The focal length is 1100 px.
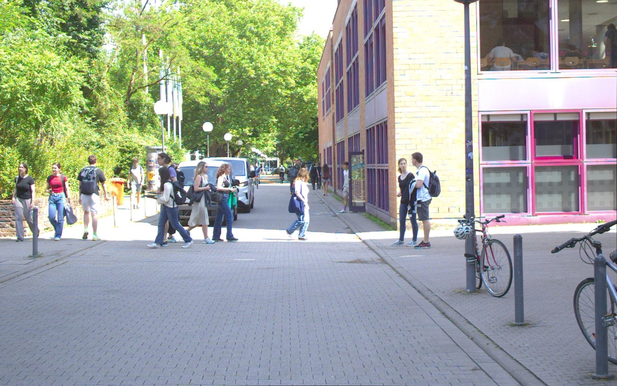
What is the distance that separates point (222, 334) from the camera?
34.4 ft

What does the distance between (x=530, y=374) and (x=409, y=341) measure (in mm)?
1939

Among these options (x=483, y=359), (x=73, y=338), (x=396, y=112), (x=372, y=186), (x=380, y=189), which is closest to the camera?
(x=483, y=359)

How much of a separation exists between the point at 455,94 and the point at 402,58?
5.00 ft

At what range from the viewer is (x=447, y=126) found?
86.0 ft

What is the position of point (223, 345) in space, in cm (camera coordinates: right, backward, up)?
(-74, -975, -138)

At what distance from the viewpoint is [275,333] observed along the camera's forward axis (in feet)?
34.3

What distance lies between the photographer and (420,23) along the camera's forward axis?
26.1 metres

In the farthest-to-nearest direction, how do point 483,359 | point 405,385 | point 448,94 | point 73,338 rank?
point 448,94 → point 73,338 → point 483,359 → point 405,385

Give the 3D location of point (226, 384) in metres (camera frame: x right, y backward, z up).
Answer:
(-0.58, -7.96, -1.40)

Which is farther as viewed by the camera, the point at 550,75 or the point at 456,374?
the point at 550,75

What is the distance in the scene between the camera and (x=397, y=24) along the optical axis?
27.5m

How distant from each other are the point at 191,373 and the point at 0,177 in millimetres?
18522

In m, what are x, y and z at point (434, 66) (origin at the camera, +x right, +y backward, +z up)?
(3.04, -26.17, 2.89)

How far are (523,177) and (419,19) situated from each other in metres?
4.50

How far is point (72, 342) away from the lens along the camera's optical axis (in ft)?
32.3

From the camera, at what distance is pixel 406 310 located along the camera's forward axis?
39.8 ft

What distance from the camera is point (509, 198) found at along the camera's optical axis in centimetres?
2648

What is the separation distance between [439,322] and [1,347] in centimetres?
433

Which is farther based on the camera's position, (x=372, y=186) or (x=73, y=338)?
(x=372, y=186)

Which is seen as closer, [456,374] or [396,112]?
[456,374]

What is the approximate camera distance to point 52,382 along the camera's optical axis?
804 cm

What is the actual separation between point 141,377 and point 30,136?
65.7ft
